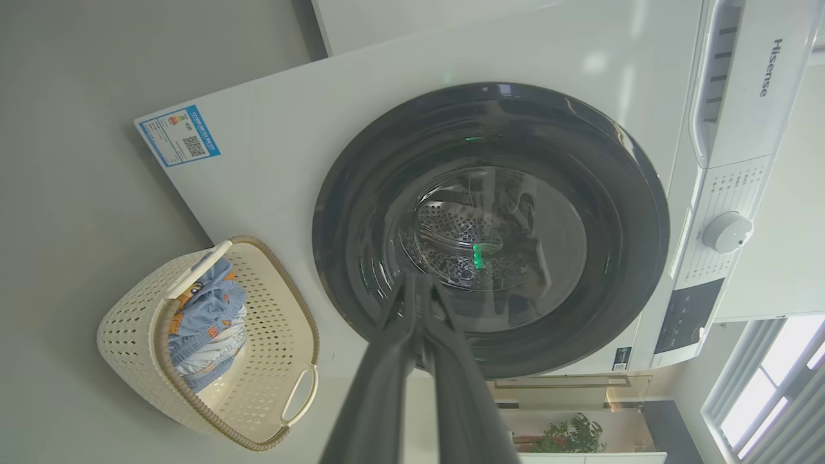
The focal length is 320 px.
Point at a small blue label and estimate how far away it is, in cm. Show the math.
Position in the image: (176, 131)
Edge pixels: (171, 112), (187, 162)
Size in pixels = sqrt((187 - 171)**2 + (162 - 112)**2) = 52 px
Physical size ~ 6.5 cm
Depth = focal length * physical size / size in pixels = 320 * 6.5 / 52 = 40.0 cm
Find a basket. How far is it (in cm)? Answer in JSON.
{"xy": [236, 410], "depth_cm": 50.8}
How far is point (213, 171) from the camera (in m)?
0.44
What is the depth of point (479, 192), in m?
0.47
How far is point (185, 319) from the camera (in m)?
0.35
